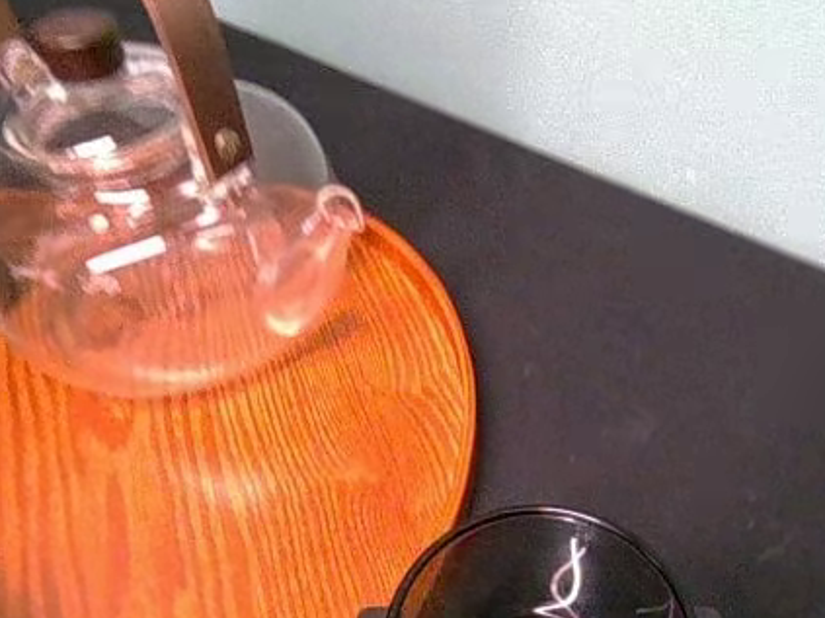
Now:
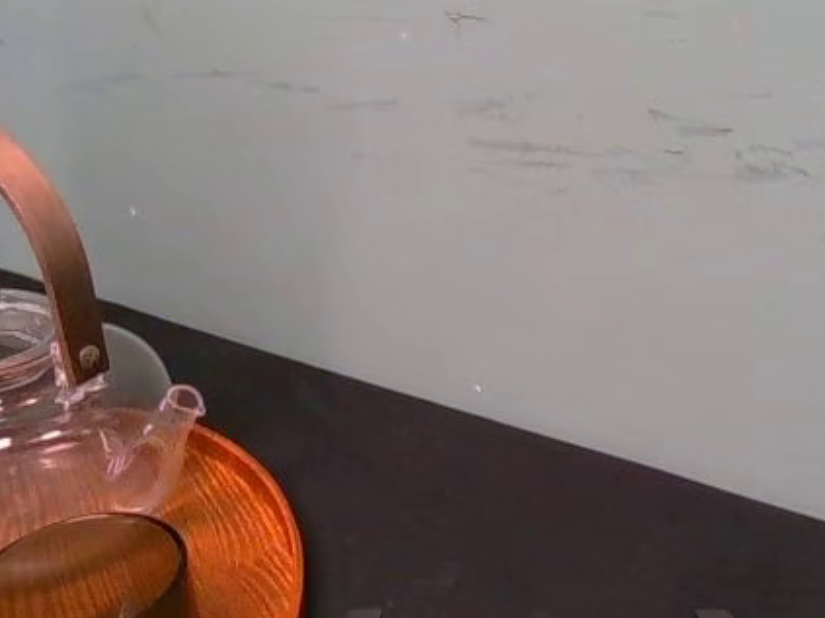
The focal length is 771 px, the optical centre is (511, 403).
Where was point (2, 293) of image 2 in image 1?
[132, 52]
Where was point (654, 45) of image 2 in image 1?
out of view
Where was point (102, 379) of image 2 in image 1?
[246, 168]
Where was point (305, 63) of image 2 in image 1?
out of view
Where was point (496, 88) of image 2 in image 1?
out of view
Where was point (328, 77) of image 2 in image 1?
out of view
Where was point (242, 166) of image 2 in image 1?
out of view
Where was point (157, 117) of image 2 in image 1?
out of view
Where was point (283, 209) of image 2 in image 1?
out of view
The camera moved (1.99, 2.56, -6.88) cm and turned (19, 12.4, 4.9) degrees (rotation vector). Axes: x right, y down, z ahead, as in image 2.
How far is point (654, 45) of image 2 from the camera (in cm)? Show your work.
Same point in image 1: out of view, so can't triangulate
Depth ≈ 35.2 cm
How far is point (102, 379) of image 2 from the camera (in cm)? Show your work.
Same point in image 1: (246, 168)
Lens distortion: small
With the camera's turn undone = (246, 168) rotated by (-19, -12.4, -4.9) degrees = (46, 453)
Disparity in y = 453 - 379 = 74 px
Pixels from centre = 453 - 403 = 50 px
Depth = (focal length * move down - pixels from centre * move ahead) / disparity = (771 * 2.56 - 50 * (-6.88)) / 74 = (1973.76 - (-344)) / 74 = 2317.76 / 74 = 31.3 cm
